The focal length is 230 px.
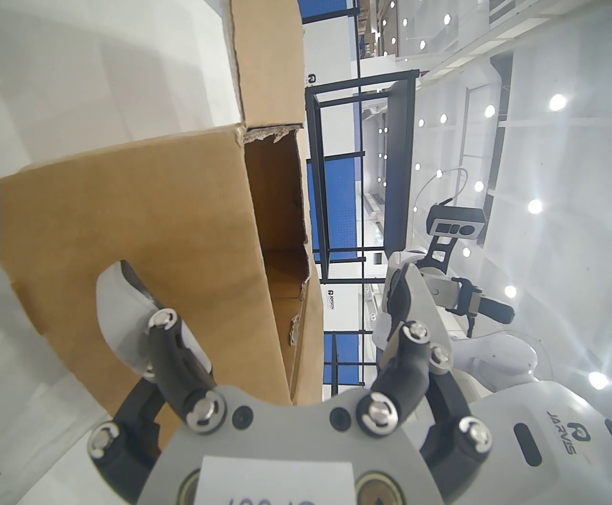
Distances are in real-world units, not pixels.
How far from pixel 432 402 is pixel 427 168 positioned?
23.270 feet

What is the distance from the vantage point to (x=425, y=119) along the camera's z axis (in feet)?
17.388

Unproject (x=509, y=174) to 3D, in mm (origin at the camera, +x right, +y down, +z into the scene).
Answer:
(4124, -1558, 4098)

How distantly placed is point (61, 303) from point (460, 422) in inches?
7.97

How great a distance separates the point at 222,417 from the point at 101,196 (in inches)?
4.48

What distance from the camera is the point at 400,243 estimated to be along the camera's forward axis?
970 mm

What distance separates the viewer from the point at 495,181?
4.425 metres

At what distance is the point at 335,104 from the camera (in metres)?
1.050

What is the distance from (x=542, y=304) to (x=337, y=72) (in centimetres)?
529.9

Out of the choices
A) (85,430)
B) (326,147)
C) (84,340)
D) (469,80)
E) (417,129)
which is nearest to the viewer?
(84,340)

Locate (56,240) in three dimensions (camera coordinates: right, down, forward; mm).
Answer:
(-126, -9, 115)

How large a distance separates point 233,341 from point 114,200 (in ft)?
0.314

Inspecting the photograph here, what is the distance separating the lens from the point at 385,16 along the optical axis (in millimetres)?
4404

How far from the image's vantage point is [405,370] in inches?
2.77

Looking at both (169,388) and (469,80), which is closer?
(169,388)

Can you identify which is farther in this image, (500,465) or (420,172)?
(420,172)

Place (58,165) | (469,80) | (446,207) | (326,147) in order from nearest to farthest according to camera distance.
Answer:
1. (58,165)
2. (446,207)
3. (326,147)
4. (469,80)

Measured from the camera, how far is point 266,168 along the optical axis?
357 mm

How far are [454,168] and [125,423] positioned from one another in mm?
6825

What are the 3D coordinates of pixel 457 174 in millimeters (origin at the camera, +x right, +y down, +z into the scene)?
(3852, -1916, 5190)

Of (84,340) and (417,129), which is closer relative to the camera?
(84,340)

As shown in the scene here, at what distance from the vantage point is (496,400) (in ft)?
1.358

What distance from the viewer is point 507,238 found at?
14.345ft
